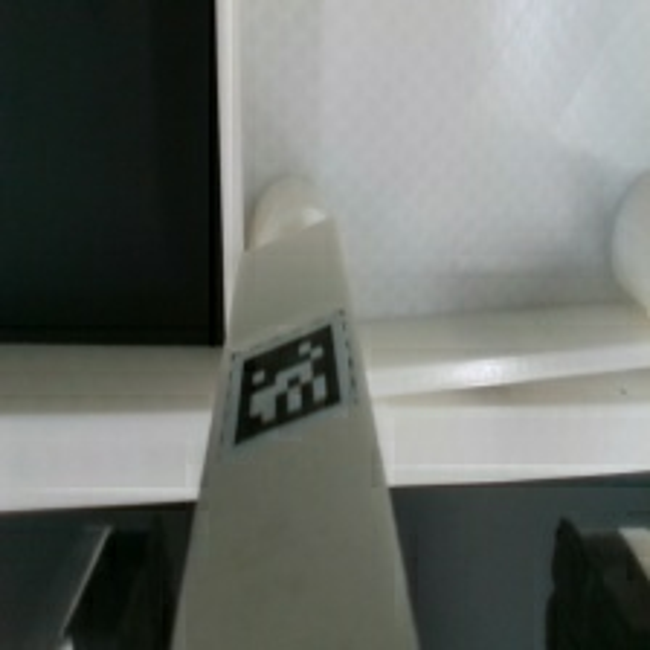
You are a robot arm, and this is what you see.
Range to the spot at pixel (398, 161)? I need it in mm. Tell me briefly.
185 millimeters from the camera.
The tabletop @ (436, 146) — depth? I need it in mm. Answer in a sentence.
I'd say 187 millimeters.
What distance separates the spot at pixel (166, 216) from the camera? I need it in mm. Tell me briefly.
Looks like 172 millimeters.
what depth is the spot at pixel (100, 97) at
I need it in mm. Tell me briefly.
159 millimeters.
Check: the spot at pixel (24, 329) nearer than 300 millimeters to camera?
yes
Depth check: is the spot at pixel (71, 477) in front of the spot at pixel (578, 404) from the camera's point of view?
yes
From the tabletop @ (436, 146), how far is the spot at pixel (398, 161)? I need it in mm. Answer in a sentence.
I'd say 16 millimeters.
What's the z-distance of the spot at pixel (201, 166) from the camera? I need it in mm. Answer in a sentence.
I'd say 171 millimeters.
